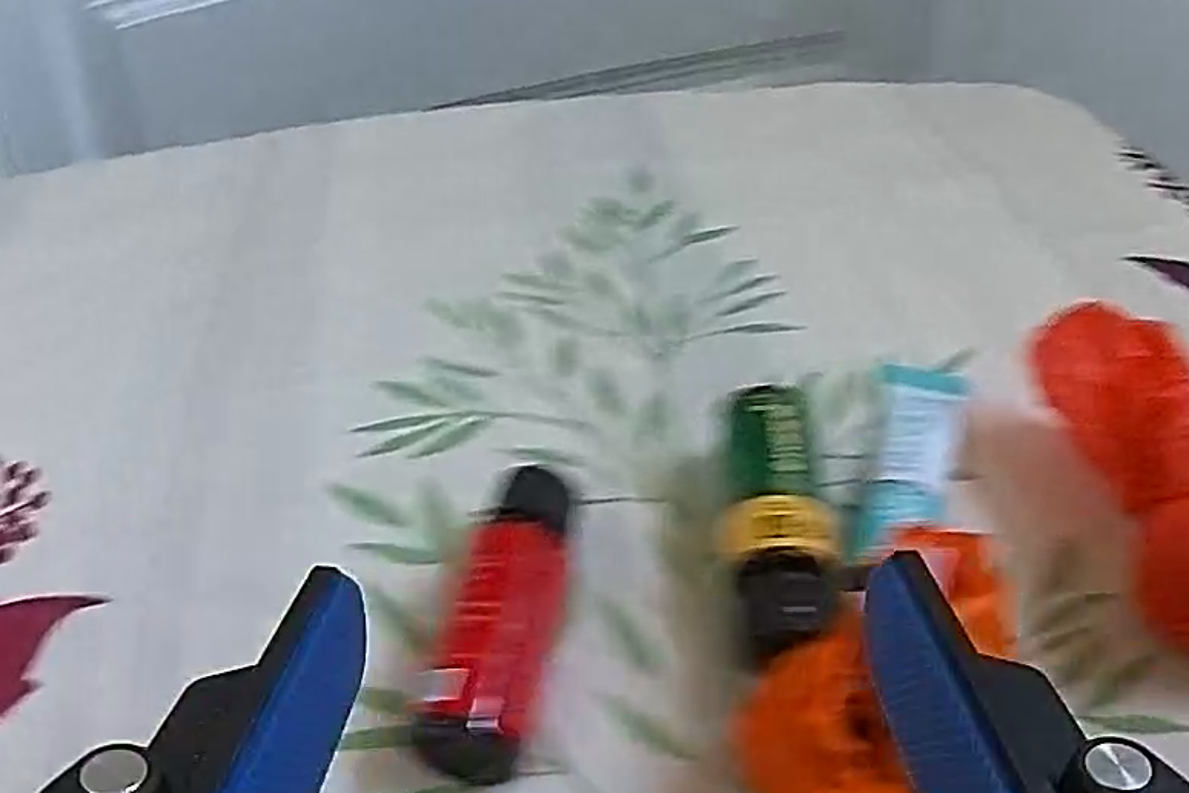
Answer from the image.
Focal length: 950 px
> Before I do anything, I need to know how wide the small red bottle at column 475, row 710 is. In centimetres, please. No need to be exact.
2 cm
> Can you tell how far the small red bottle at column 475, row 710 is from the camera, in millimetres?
156 mm
